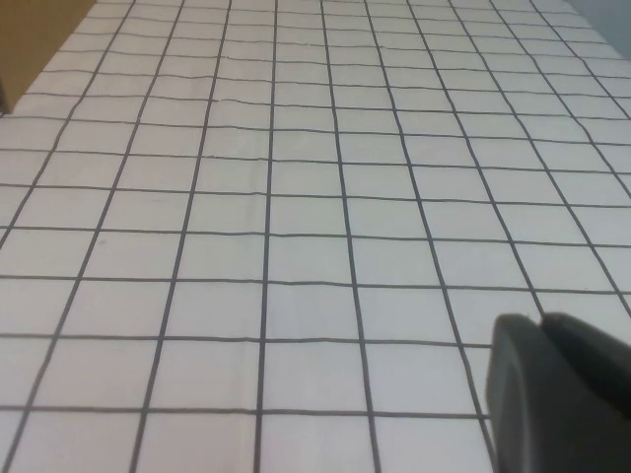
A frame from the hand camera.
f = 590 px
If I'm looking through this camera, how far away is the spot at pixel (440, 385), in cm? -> about 27.4 cm
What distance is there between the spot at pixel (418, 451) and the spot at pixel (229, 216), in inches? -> about 7.0 in
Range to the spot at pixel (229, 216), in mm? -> about 360 mm
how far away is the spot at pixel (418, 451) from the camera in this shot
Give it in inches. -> about 9.8 in
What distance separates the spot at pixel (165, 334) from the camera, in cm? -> about 28.9 cm
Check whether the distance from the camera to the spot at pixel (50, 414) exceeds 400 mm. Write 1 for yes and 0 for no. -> 0
